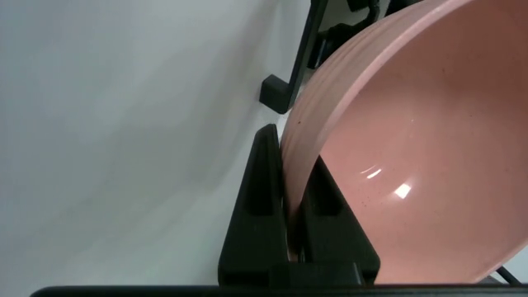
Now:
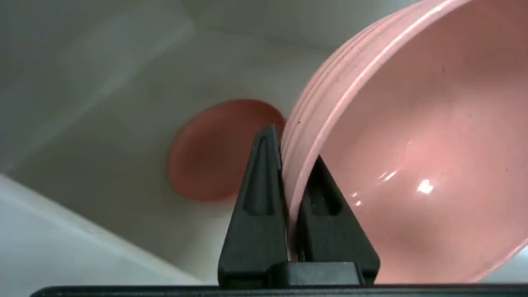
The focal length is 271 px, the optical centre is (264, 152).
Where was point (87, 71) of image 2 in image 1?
out of view
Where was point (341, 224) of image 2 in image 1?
on the gripper
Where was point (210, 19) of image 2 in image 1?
out of view
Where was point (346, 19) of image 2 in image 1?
out of view
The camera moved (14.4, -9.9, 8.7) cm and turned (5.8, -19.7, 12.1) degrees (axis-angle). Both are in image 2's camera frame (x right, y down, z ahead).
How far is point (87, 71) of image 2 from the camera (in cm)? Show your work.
Match in image 1: out of view, so can't triangulate
Estimated depth ≈ 50.4 cm
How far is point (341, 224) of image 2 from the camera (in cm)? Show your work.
Match in image 1: it moves with the camera, so can't triangulate
Estimated depth ≈ 7.3 cm
